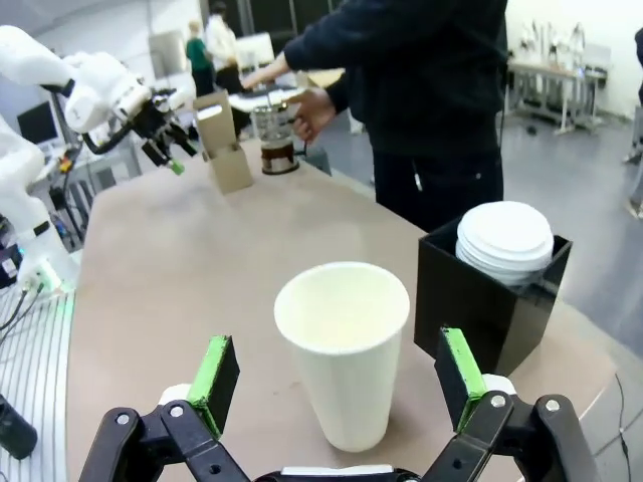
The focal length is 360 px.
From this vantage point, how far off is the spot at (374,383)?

Approximately 227 mm

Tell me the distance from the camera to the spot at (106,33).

Approximately 4610 mm

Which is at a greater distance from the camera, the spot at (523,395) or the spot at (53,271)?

The spot at (53,271)

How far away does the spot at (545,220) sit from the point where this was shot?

Approximately 292 mm

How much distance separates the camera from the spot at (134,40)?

Approximately 4912 mm

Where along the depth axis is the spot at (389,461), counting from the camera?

Approximately 289 mm

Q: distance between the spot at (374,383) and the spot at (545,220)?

Approximately 215 mm

